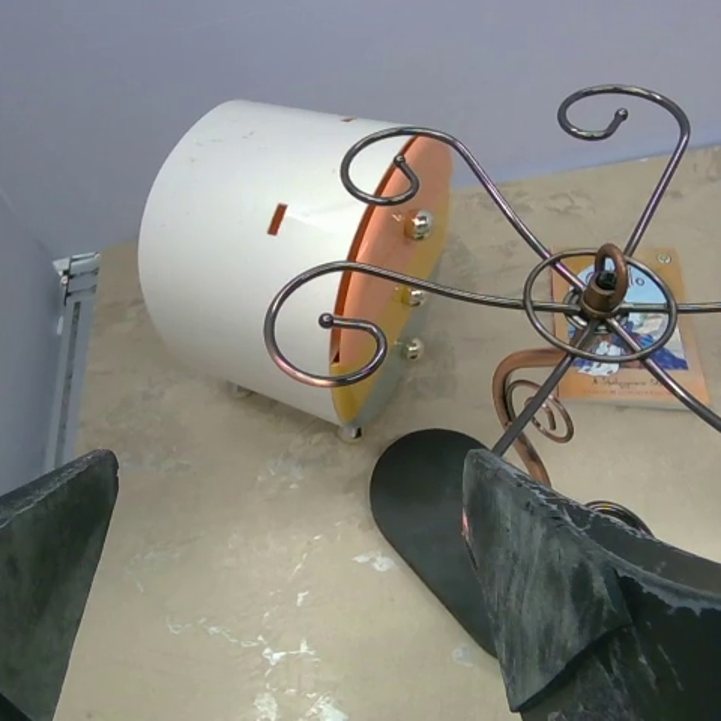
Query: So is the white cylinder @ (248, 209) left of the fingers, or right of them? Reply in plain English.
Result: Compared with the jaws, the white cylinder @ (248, 209) is off to the left.
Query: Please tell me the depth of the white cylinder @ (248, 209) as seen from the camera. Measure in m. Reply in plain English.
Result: Looking through the camera, the white cylinder @ (248, 209) is about 0.394 m away.
